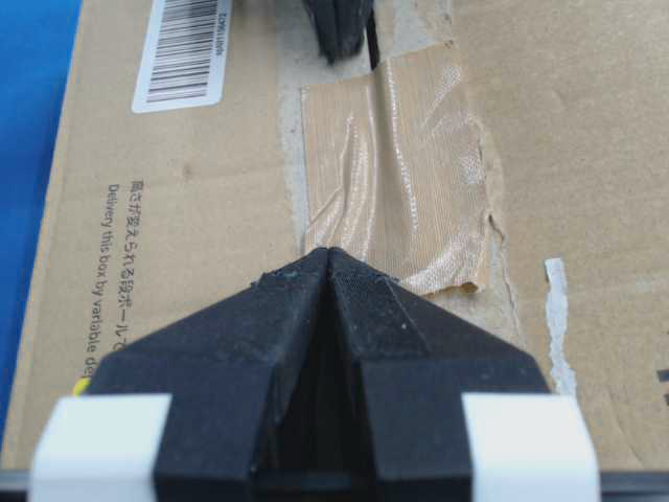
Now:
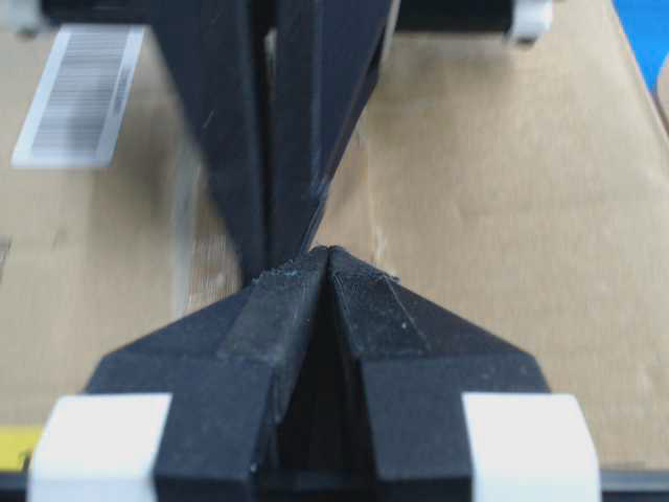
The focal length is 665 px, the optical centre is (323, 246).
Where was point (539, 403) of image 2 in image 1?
on the gripper
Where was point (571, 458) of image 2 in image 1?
on the gripper
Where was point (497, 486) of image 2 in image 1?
on the gripper
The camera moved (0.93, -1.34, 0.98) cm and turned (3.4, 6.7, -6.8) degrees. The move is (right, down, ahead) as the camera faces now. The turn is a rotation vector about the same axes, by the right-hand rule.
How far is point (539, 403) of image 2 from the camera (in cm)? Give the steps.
Match in image 1: it moves with the camera, so can't triangulate
Depth ≈ 6.6 cm
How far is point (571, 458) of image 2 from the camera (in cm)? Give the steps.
Match in image 1: it moves with the camera, so can't triangulate
Depth ≈ 6.0 cm
